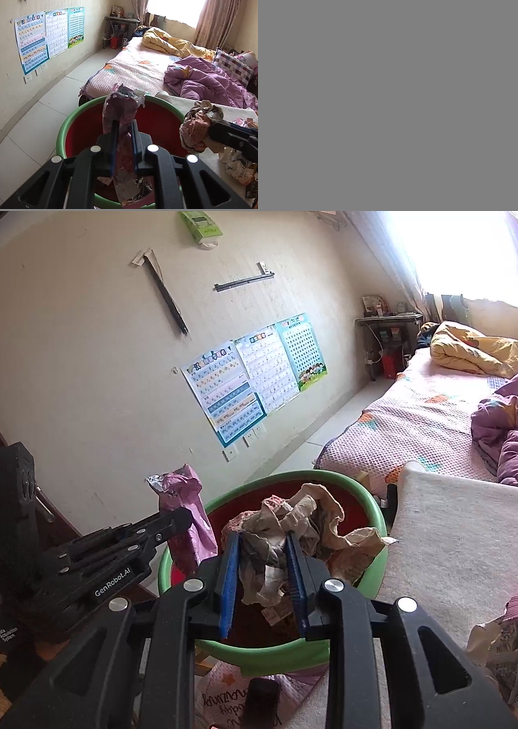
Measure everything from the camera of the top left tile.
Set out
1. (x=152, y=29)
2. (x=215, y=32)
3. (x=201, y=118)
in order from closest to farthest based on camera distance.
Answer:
(x=201, y=118), (x=152, y=29), (x=215, y=32)

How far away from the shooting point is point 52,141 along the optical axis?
0.990m

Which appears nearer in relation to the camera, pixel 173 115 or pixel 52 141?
pixel 173 115

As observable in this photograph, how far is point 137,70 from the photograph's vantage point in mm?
1146

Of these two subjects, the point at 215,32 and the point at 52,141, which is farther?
the point at 215,32

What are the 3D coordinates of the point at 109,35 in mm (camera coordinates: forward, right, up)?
(2476, -421, 1480)

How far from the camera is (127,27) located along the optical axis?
242.8cm

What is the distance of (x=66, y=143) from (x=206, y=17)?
3001mm

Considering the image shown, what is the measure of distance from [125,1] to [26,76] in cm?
246.0

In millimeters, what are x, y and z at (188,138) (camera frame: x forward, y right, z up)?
(119, 61, -36)

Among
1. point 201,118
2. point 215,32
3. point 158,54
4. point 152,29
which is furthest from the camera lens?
point 215,32

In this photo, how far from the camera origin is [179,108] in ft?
1.166

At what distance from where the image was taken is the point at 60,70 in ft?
5.023

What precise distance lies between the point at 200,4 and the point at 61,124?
318.7cm

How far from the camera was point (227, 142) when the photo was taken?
0.286ft

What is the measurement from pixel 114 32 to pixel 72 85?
1650 mm

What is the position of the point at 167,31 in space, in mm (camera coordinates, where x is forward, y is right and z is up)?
(2382, 868, 1552)

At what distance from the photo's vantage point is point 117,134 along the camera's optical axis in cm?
9.8

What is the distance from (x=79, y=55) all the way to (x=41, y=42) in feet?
2.917

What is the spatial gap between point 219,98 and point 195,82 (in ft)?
0.718

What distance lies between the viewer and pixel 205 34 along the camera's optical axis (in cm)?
208.3

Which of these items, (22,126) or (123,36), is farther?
(123,36)

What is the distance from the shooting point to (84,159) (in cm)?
6.8
